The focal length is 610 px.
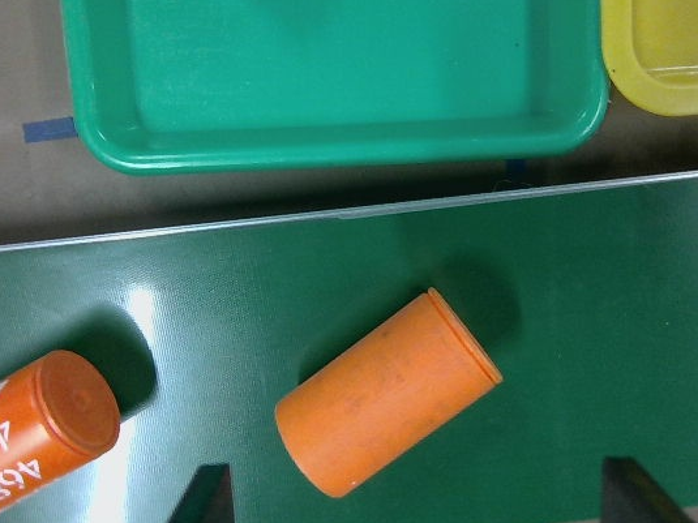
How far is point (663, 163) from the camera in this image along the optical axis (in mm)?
314

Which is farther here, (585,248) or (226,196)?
(226,196)

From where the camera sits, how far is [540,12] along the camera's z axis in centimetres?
29.8

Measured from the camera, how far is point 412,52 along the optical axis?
0.30m

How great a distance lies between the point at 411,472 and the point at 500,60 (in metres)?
0.20

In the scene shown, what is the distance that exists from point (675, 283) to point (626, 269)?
0.88 inches

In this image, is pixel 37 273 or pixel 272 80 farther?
pixel 272 80

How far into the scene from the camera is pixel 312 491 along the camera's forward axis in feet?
0.89

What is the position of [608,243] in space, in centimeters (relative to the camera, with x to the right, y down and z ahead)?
(10.9, -0.8, 25.2)

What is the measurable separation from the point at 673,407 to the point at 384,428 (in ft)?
0.44

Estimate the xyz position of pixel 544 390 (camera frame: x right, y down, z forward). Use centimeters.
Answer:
(8.6, 5.7, 26.4)

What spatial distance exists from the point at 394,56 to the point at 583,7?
3.62 inches

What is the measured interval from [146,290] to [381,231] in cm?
10.1

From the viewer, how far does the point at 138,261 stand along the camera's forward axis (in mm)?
255

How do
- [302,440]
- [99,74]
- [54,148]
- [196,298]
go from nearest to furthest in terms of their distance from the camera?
[302,440]
[196,298]
[99,74]
[54,148]

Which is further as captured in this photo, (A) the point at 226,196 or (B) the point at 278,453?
(A) the point at 226,196

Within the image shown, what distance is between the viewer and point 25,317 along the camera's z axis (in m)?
0.26

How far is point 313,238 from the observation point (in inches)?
9.97

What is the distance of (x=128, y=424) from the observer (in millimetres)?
268

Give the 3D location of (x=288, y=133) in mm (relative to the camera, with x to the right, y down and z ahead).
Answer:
(-30, -64, 302)

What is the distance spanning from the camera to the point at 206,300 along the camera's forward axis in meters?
0.26

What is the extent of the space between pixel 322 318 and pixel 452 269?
0.06m

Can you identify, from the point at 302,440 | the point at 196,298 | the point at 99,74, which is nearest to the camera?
the point at 302,440
